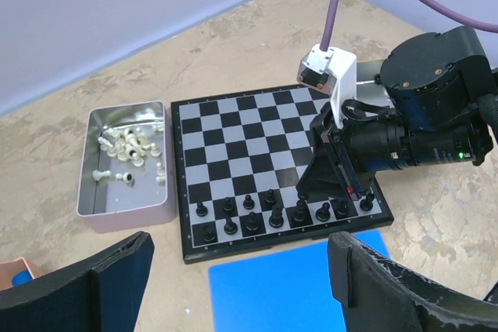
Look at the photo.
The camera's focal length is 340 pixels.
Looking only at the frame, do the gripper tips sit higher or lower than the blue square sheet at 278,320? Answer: Higher
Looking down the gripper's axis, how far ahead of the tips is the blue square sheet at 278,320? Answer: Approx. 0.063 metres
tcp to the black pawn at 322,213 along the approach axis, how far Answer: Approx. 0.188 metres
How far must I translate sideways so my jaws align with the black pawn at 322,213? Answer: 0.088 metres right
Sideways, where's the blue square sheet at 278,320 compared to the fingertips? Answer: 0.027 metres right
